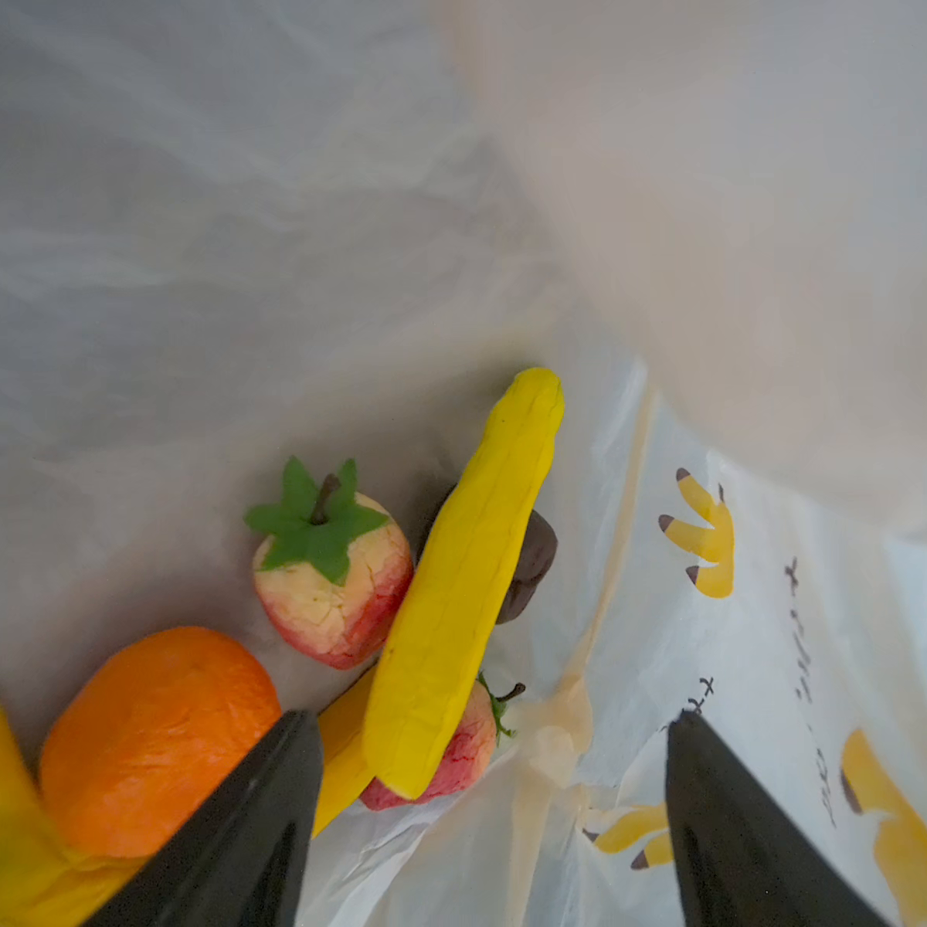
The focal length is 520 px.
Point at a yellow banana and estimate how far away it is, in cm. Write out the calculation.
Position in the image: (467, 584)
Endpoints: (420, 563), (505, 594)
Span in pixels = √((505 − 420)² + (594 − 563)²) = 90 px
True span ≈ 3.2 cm
Distance = focal length × true span / span in pixels = 520 × 3.2 / 90 = 18.5 cm
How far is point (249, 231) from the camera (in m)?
0.153
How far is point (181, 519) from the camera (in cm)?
16.2
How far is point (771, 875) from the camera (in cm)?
6.1
